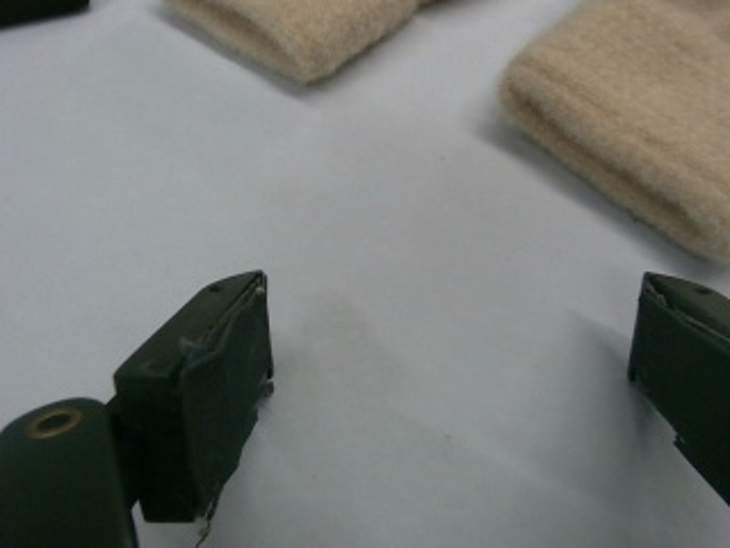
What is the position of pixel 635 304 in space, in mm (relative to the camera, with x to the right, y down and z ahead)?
(65, 7, 113)

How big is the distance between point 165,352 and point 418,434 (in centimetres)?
5.7

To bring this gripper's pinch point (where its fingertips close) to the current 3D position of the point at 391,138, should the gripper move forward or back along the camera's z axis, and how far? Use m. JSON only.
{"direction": "forward", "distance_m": 0.030}

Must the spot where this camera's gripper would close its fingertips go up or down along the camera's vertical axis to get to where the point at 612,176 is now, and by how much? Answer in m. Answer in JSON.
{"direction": "up", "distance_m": 0.030}

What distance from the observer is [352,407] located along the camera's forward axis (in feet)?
0.349

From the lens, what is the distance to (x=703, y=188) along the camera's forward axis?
103 mm

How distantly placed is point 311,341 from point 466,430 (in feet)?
0.129

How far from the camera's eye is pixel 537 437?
101 millimetres

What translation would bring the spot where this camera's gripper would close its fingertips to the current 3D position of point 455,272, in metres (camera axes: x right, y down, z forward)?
(0.003, -0.007, 0.009)

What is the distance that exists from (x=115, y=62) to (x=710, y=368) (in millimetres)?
178

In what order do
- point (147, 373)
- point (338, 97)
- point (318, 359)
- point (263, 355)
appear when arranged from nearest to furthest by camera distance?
point (147, 373), point (263, 355), point (318, 359), point (338, 97)

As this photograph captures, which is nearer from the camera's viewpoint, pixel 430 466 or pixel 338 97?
pixel 430 466

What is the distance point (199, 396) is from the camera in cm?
6.7

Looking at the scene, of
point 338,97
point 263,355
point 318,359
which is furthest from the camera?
point 338,97

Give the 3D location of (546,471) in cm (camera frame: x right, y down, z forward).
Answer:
(3.7, 4.0, 9.8)

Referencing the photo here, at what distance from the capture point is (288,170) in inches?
5.41

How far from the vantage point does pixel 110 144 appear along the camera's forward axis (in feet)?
0.476

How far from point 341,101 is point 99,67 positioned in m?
0.078

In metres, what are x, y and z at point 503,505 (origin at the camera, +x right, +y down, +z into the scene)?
(0.027, 0.046, 0.096)

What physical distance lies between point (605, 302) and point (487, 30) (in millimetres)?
101

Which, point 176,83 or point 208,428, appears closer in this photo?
point 208,428

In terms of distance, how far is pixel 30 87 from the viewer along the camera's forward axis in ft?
0.518

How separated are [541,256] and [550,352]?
0.082 ft

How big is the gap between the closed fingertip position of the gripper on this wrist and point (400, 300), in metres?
0.012

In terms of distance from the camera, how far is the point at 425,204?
0.426ft

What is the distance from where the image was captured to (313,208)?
0.131 m

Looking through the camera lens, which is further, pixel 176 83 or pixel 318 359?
pixel 176 83
